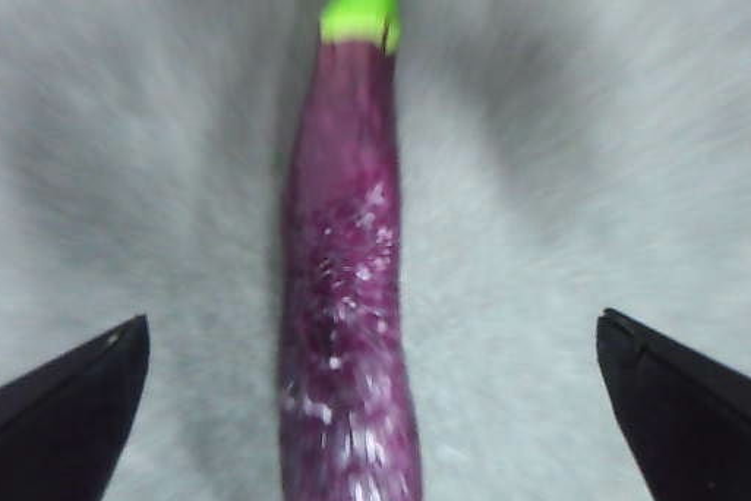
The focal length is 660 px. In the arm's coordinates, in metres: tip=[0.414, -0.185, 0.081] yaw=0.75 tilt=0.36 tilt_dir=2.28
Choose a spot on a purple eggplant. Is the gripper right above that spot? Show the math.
Purple eggplant: at (350, 444)
Going straight down, the gripper lands at: (373, 309)
Error right in the image ≈ -0.006 m
Error up in the image ≈ -0.031 m
Image right, in the arm's axes = (cos(yaw), sin(yaw)) = (cos(0.75), sin(0.75)) = (0.732, 0.682)
Image up, in the arm's axes = (-sin(yaw), cos(yaw)) = (-0.682, 0.732)
Move = error right × image right + error up × image up = -0.006 × (0.732, 0.682) + (-0.031) × (-0.682, 0.732) = (0.017, -0.027) m
Target = tip + move = (0.414, -0.185) + (0.017, -0.027) = (0.431, -0.212) m
Distance to move = √(0.017² + (-0.027)²) = 0.032 m
Lined up (within 0.02 m)? 0.032 ≥ 0.02, so no
